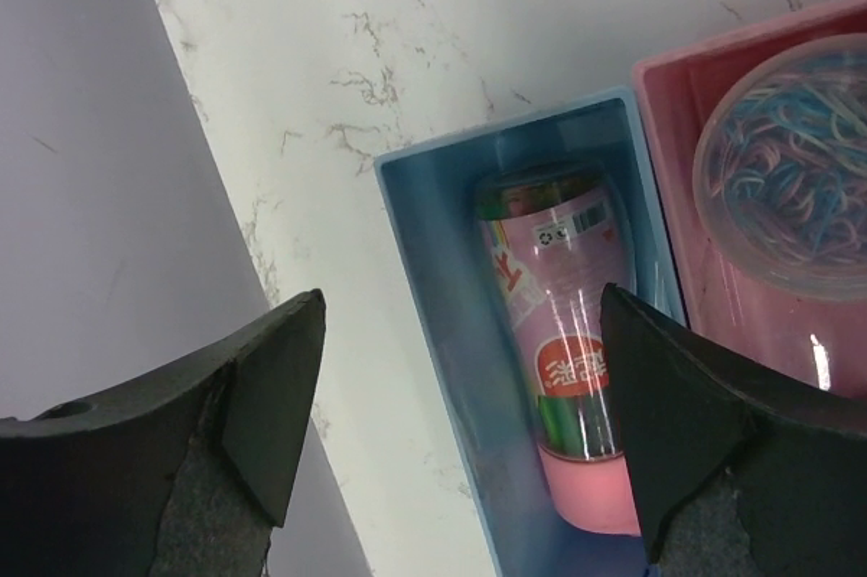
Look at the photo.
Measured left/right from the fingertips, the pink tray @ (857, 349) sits 0.127 m to the right.
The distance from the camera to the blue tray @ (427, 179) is 0.171 m.
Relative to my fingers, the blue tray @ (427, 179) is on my left.
